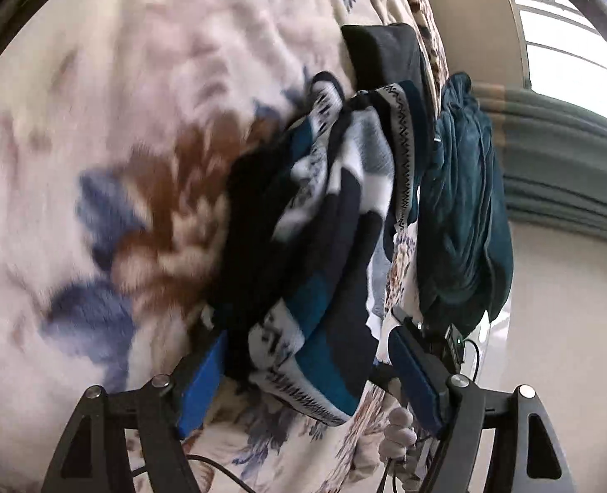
Q: Depth to the teal velvety garment near (465, 210), please. (Unit: inches) Return JSON.
A: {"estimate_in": 21.5}
Q: What's nearer the camera in this picture, the surface at (202, 186) or the fluffy floral blanket near (119, 143)? Return JSON.
A: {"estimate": "fluffy floral blanket near (119, 143)"}
Q: Which of the two, the small knit sweater near (327, 210) or the dark grey garment near (390, 56), is further from the camera? Return JSON.
A: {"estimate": "dark grey garment"}
Q: how far apart the teal velvety garment near (465, 210) and the small knit sweater near (327, 210)
(Unit: inches) Return JSON.
A: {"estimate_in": 23.1}
Q: Depth estimate for the surface at (417, 253), please. (Unit: inches) Return JSON.
A: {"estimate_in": 24.5}
